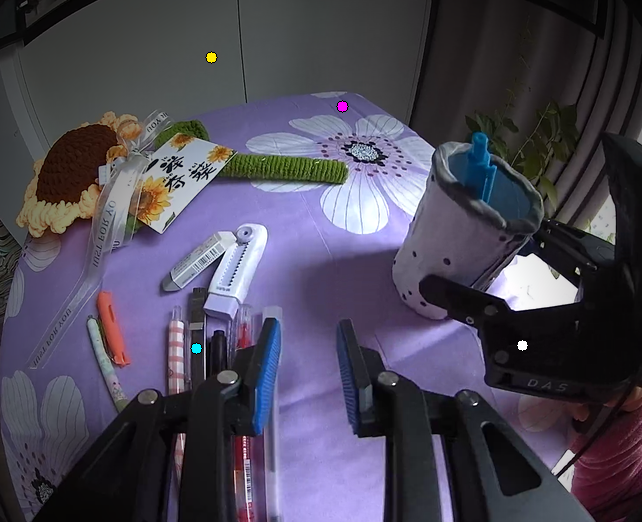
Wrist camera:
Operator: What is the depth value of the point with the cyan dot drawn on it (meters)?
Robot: about 0.151 m
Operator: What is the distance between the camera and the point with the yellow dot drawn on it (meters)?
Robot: about 0.430 m
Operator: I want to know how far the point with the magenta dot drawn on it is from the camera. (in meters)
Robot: about 0.385 m
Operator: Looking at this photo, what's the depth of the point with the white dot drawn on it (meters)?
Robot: about 0.091 m
